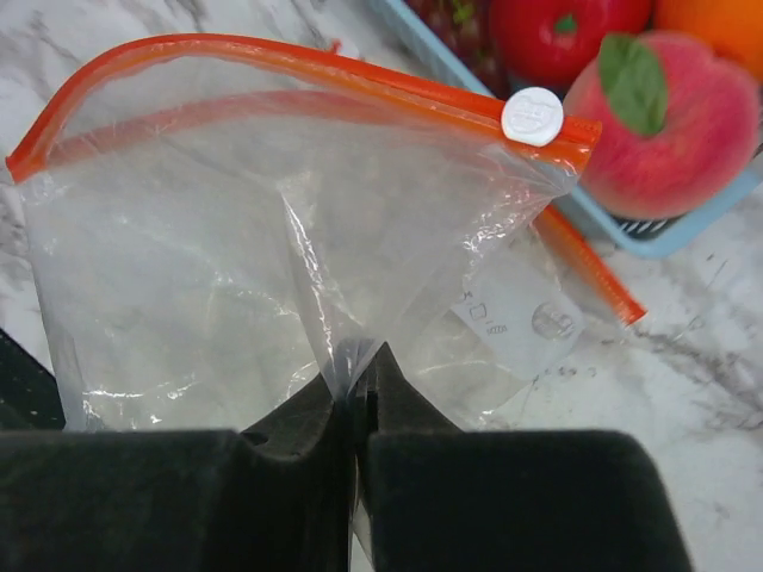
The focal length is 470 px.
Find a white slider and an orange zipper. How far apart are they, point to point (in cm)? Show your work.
White slider: at (532, 116), depth ≈ 12.8 cm
Orange zipper: at (286, 60), depth ≈ 13.8 cm
Difference in the image plane ≈ 7.3 cm
Depth difference = 13.8 − 12.8 = 1.0 cm
Total distance = √(difference in the image plane² + depth difference²) = √(7.3² + 1.0²) = 7.4 cm
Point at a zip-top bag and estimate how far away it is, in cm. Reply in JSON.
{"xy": [215, 227], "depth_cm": 22.4}
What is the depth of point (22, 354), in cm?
37.6
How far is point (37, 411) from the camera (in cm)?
37.6
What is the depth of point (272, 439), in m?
0.073
